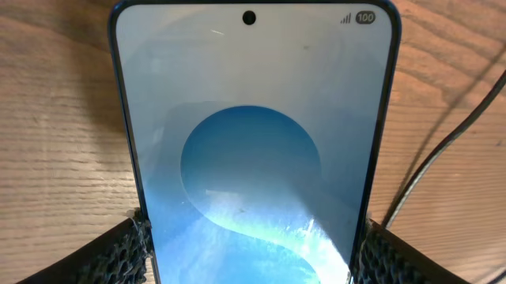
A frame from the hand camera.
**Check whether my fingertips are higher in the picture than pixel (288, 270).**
yes

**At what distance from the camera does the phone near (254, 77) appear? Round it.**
7 cm

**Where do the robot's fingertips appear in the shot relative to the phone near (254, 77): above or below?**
below

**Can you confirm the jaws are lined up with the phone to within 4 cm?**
no

